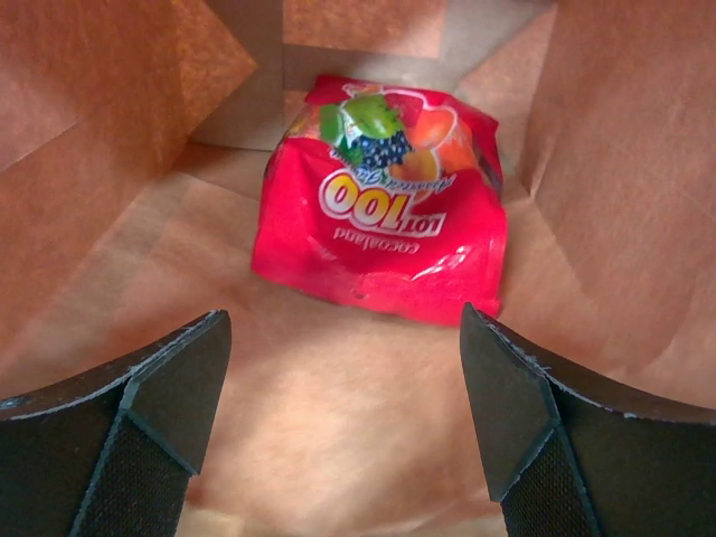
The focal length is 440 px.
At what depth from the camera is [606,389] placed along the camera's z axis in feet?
0.272

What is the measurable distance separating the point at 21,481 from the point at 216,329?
0.072 meters

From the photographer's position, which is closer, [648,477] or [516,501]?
[648,477]

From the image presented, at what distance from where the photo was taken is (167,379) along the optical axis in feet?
0.357

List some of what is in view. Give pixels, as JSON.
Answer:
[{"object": "red packet", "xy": [380, 218]}, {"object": "paper bag", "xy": [627, 168]}]

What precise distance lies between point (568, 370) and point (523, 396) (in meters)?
0.013

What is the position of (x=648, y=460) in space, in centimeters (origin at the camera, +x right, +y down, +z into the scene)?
(4.2, 2.8, 6.3)

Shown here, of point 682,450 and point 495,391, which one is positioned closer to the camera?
point 682,450

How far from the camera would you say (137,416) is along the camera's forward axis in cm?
9.5

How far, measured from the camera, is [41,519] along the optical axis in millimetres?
71

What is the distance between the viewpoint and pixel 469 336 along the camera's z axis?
14.4 cm

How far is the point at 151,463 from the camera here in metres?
0.104

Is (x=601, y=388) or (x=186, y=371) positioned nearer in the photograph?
(x=601, y=388)

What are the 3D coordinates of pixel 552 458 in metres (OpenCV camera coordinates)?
(0.039, 0.038, 0.089)

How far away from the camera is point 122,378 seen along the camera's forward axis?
9.2cm

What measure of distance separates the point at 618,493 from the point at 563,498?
0.019m

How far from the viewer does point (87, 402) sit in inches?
3.10
